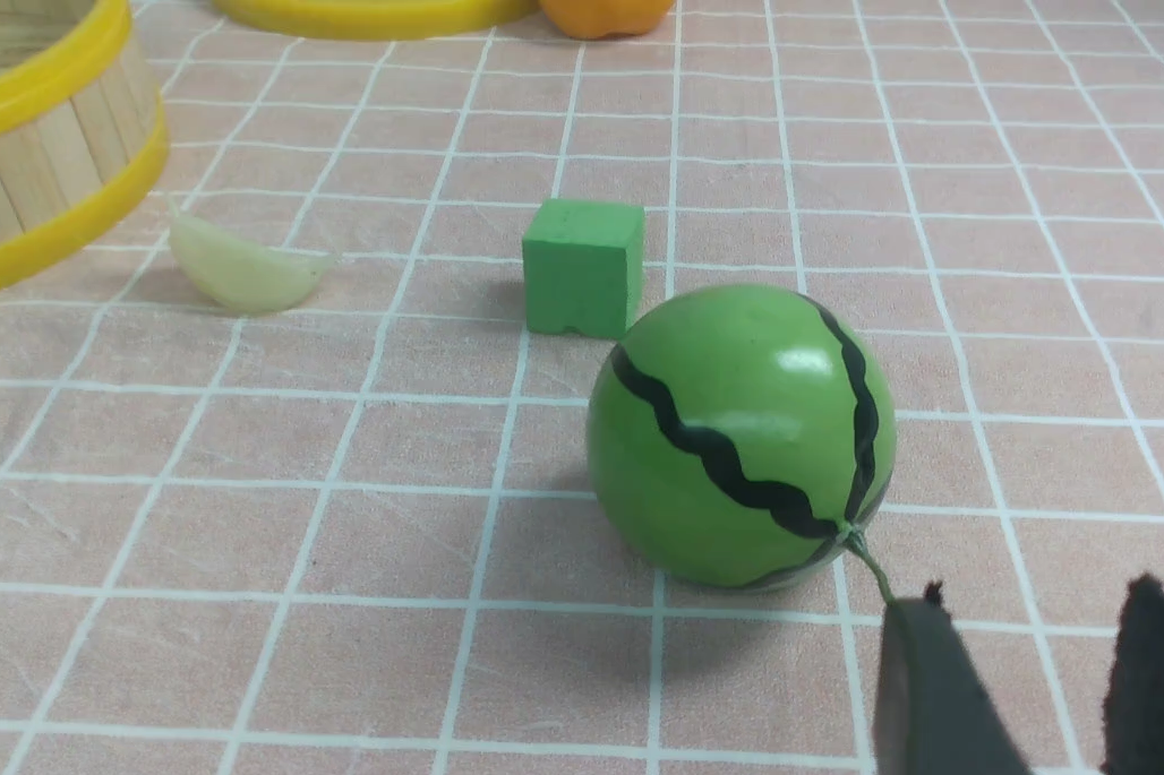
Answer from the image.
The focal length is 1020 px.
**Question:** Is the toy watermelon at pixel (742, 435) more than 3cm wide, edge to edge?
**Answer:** Yep.

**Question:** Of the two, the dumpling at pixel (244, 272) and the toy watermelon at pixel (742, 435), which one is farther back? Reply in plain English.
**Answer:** Of the dumpling at pixel (244, 272) and the toy watermelon at pixel (742, 435), the one sitting further away is the dumpling.

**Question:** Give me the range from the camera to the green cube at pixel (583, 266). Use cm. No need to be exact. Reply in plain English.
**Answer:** The camera sees the green cube at pixel (583, 266) at a depth of 33cm.

